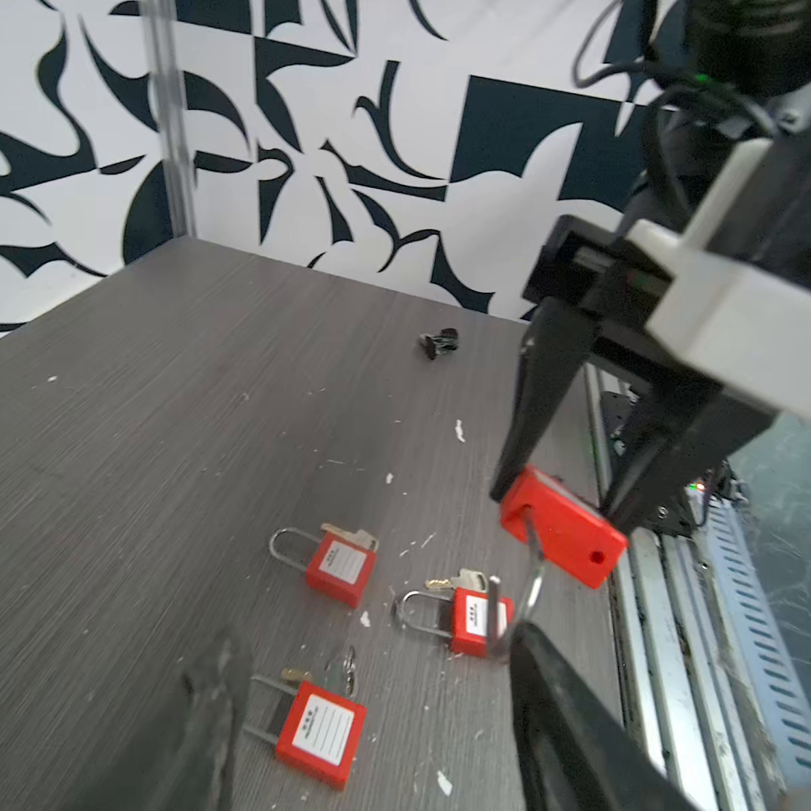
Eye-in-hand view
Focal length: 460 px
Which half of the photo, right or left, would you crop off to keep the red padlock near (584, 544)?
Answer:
Left.
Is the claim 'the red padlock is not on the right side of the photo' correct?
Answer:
No.
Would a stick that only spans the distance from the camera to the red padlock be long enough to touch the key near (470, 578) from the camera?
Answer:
No.
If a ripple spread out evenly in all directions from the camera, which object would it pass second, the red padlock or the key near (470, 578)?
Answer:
The key.
